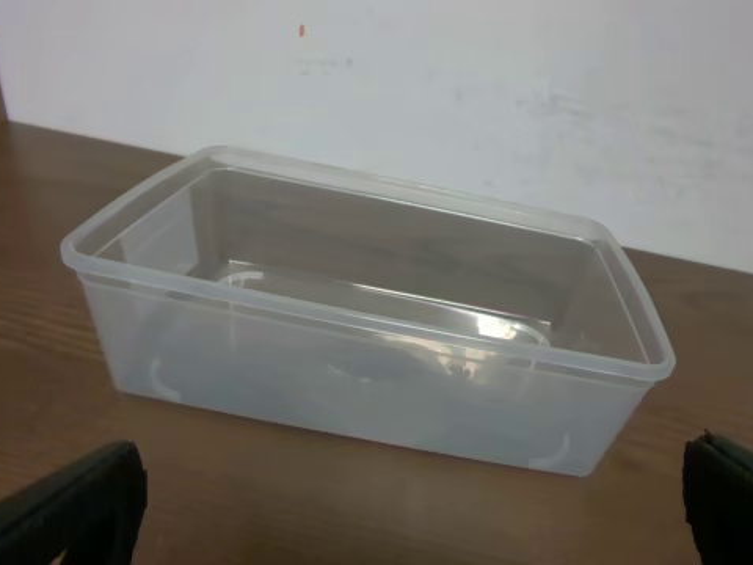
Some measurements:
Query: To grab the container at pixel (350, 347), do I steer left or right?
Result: left
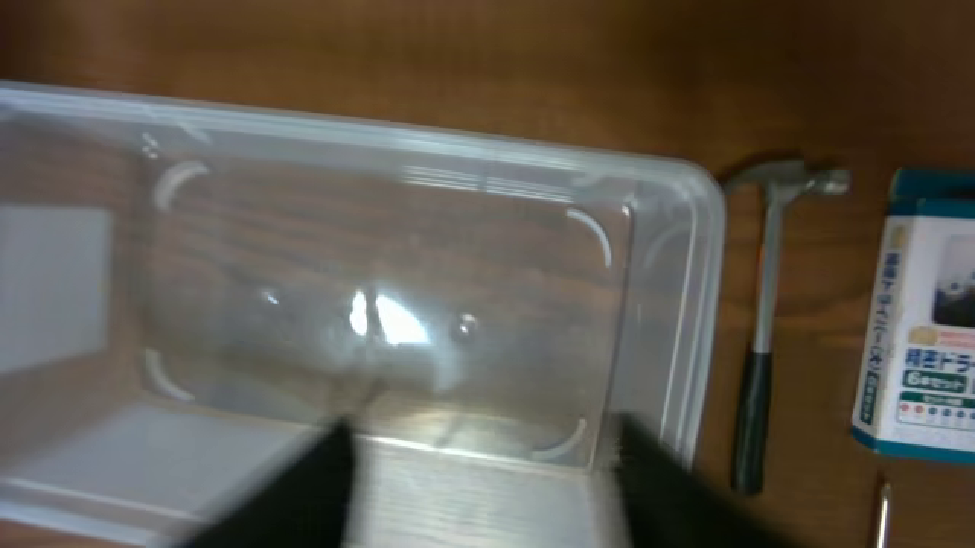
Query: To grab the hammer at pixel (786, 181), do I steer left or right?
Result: right
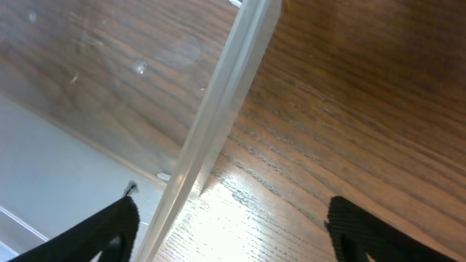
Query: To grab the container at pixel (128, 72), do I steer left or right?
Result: left
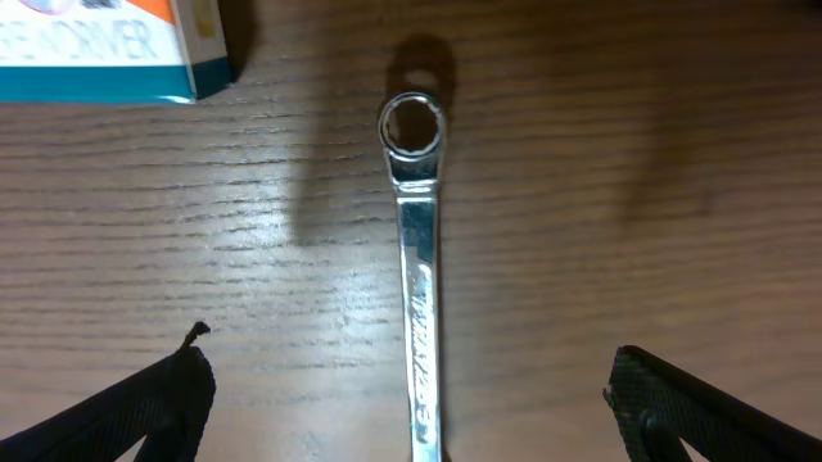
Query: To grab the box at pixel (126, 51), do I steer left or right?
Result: left
